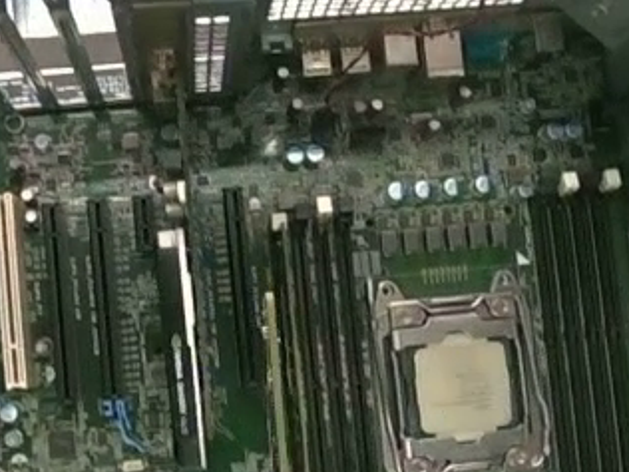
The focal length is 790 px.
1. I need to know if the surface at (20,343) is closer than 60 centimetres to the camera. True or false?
True
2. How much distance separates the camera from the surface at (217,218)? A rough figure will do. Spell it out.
Thirty-six centimetres
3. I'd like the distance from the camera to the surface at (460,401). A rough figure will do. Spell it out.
Thirty-six centimetres
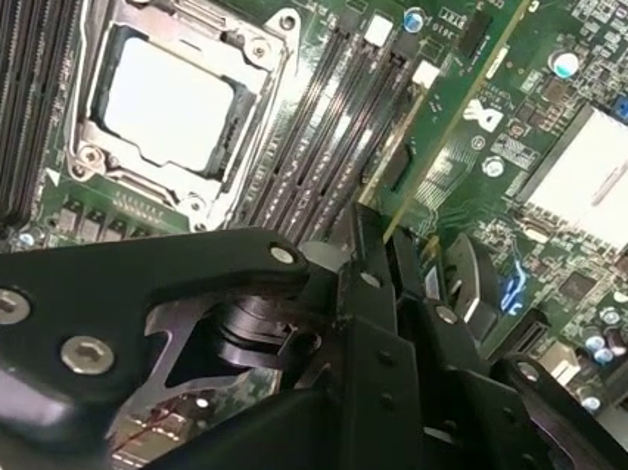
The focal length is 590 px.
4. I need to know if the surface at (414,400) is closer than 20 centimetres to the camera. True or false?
True
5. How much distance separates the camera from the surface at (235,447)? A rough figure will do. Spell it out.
Seven centimetres
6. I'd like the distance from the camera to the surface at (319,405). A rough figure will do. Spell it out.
Eight centimetres
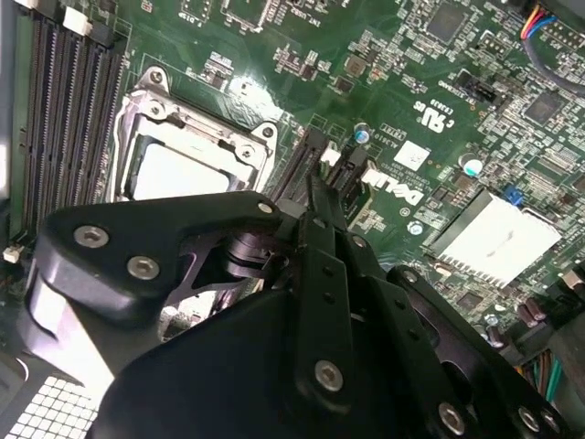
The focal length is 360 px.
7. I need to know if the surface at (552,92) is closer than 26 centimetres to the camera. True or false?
True
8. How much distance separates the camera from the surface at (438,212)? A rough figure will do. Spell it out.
Nineteen centimetres
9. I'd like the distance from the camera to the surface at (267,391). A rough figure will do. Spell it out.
Six centimetres
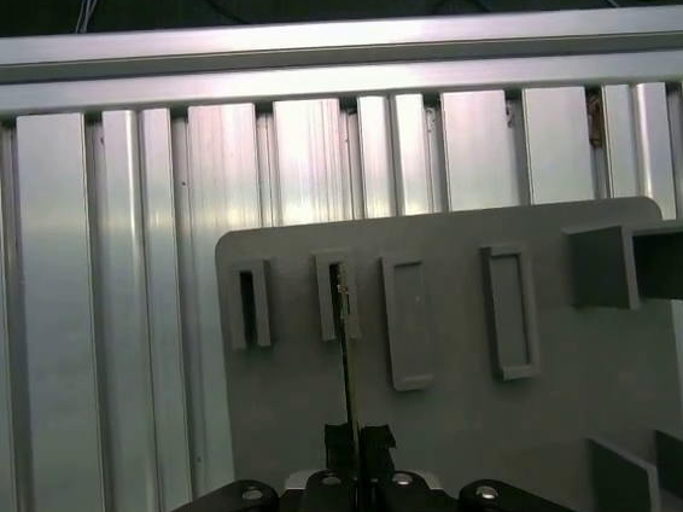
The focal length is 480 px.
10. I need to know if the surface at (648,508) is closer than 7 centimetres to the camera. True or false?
False
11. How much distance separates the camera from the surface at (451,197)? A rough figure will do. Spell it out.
Twenty-three centimetres
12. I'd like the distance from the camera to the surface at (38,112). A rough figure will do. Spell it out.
Twenty-two centimetres
